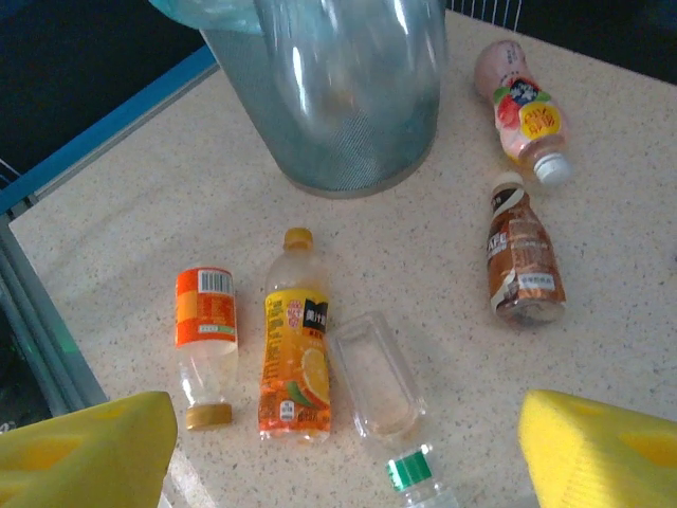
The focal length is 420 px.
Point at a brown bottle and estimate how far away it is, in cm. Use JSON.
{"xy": [525, 280], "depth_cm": 33.9}
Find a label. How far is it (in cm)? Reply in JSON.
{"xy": [205, 295], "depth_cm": 39.7}
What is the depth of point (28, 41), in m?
0.58
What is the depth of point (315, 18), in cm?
29.5
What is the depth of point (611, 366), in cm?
35.1
